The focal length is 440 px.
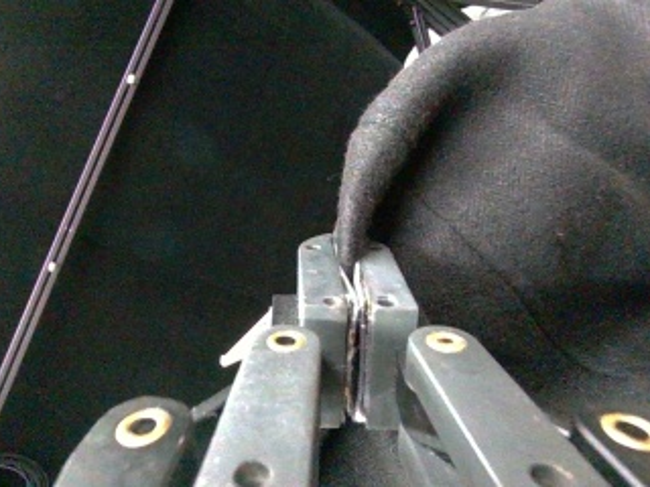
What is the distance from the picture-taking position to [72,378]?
117.9 cm

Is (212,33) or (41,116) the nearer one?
(41,116)

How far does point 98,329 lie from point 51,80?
65.8cm

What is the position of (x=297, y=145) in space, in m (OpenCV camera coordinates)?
(-0.087, -0.305, 1.366)

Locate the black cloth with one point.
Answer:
(543,203)

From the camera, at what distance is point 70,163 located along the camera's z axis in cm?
107.3

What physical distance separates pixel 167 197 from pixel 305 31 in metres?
0.647

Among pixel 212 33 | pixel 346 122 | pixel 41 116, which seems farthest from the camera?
pixel 346 122

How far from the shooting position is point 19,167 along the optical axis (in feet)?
3.371

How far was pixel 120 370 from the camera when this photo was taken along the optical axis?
1.237m

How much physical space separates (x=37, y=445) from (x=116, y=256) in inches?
22.54

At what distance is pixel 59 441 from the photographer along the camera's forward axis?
119.6 cm

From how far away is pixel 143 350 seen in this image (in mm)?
1256

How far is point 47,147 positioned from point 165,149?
28.4 cm

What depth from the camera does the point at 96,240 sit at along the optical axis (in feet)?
3.758

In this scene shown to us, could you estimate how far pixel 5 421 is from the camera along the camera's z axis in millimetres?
1122

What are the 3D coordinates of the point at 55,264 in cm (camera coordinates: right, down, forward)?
(-67.9, 5.4, 107.0)
